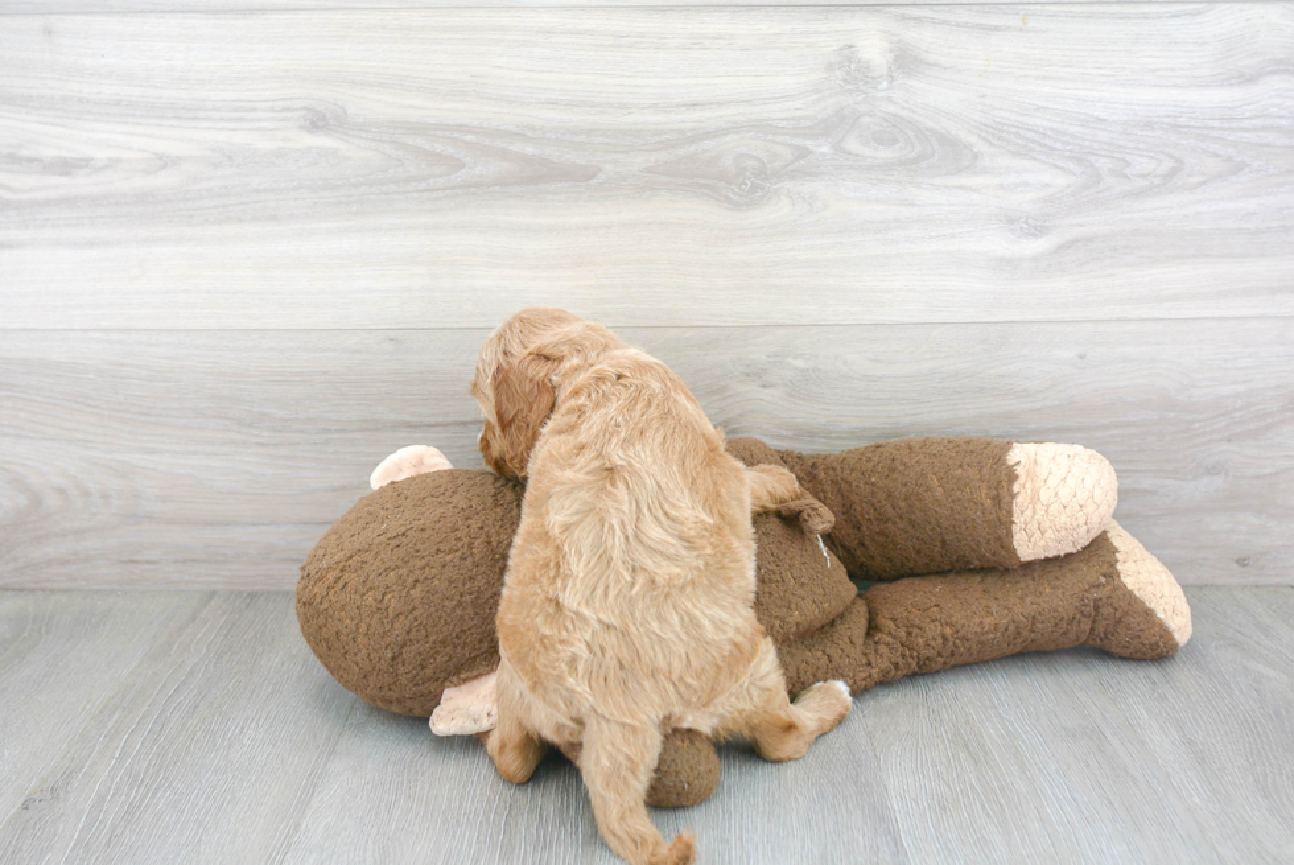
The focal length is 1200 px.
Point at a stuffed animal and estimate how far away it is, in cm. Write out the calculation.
Pixel: (812, 610)
Edge pixels: (297, 604), (1149, 557)
Apparent span = √((1149 − 297)² + (604 − 557)²) = 853 px
Real span ≈ 64.0 cm
Depth = focal length × real span ÷ apparent span = 1200 × 64.0 ÷ 853 = 90.0 cm
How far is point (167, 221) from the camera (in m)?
0.988
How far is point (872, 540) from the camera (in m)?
0.954
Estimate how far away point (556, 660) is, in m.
0.745
